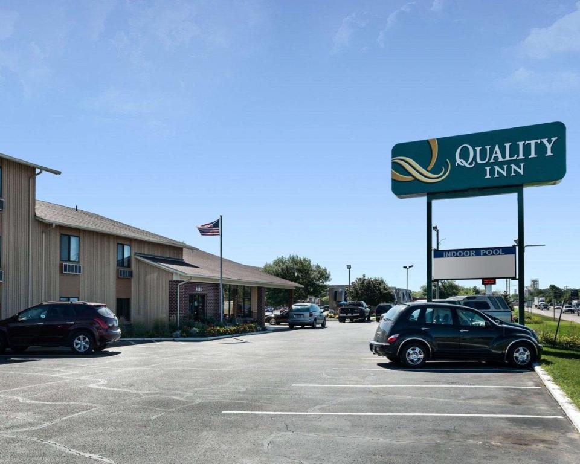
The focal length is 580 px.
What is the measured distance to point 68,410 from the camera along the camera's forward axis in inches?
351

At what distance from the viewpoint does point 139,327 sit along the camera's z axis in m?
27.7

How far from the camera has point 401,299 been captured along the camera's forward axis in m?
53.3

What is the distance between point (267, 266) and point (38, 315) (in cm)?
5819

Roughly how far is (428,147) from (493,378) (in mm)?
11536

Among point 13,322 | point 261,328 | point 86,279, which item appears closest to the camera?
point 13,322

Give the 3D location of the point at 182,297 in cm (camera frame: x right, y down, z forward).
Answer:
(-559, 340, 3027)

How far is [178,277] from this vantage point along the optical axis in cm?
2967

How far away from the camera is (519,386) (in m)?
11.4

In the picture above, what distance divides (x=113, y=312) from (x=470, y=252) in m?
17.6

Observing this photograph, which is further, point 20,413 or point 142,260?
point 142,260

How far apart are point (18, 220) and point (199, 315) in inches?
449

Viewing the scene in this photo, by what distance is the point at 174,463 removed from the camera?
241 inches

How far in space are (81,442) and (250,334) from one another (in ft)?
80.8

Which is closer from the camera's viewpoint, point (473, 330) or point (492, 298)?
point (473, 330)

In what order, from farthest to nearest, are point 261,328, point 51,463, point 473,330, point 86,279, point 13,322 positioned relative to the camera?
1. point 261,328
2. point 86,279
3. point 13,322
4. point 473,330
5. point 51,463

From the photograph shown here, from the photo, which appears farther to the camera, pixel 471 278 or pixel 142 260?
pixel 142 260

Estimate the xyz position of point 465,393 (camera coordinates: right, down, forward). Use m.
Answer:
(3.19, 2.93, 10.62)

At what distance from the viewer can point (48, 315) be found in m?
18.8

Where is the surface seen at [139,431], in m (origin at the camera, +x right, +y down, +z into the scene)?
(-1.96, 2.58, 7.57)

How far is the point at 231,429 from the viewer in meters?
7.66

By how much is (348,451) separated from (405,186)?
55.0ft

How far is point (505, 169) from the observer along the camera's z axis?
20.6 m
